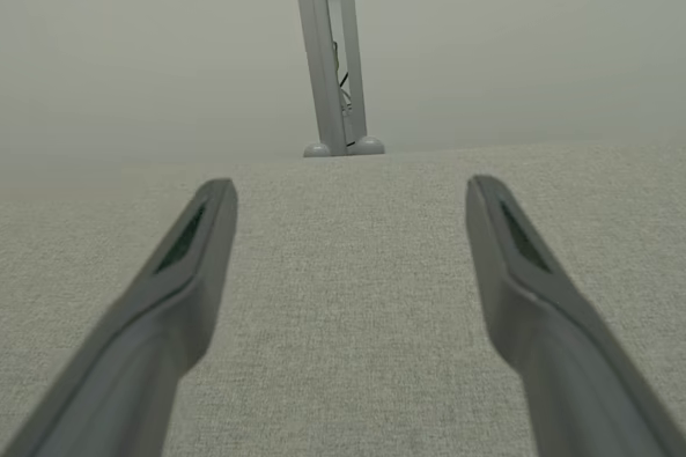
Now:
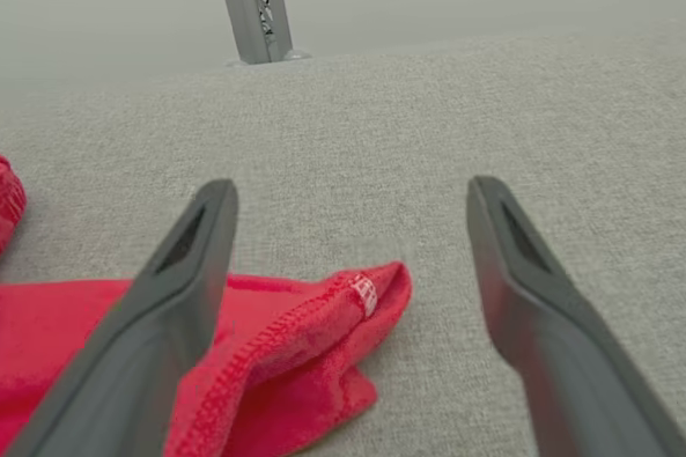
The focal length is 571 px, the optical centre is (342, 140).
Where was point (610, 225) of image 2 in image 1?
[637, 322]
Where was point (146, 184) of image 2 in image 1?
[267, 258]
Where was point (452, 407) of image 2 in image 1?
[507, 449]
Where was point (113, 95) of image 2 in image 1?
[231, 178]
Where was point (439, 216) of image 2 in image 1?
hidden
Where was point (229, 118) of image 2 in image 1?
[328, 206]
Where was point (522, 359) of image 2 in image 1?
on the gripper
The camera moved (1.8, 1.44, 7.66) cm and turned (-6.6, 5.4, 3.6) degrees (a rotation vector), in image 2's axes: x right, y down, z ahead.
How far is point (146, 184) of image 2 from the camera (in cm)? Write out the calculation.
In image 1: (267, 258)
Lens distortion: small
With the camera's turn undone = (267, 258) rotated by (6.6, -5.4, -3.6) degrees = (219, 198)
Shift in x = 219 - 146 = 73 px
Pixels from centre = 219 - 342 = -123 px
Depth = (focal length × move right - pixels from centre × move ahead) / shift = (571 × 1.8 - (-123) × 7.66) / 73 = (1027.8 - (-942.18)) / 73 = 1969.98 / 73 = 27.0 cm
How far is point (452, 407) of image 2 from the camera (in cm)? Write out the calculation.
In image 1: (507, 449)
Lens distortion: small
With the camera's turn undone = (507, 449) rotated by (6.6, -5.4, -3.6) degrees = (459, 354)
Shift in y = 354 - 407 = -53 px
Pixels from centre = 354 - 140 = 214 px
Depth = (focal length × move down - pixels from centre × move ahead) / shift = (571 × 1.44 - 214 × 7.66) / (-53) = (822.24 - 1639.24) / (-53) = -817 / (-53) = 15.4 cm
